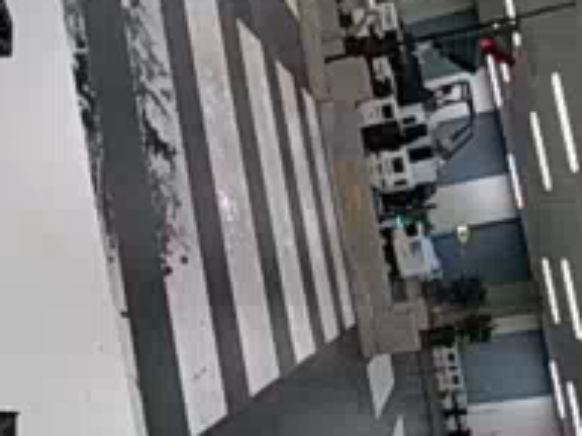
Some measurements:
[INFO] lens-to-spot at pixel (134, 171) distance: 7.9 ft
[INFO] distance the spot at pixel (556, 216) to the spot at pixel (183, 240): 29.2 ft
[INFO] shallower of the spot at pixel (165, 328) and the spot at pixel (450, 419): the spot at pixel (165, 328)
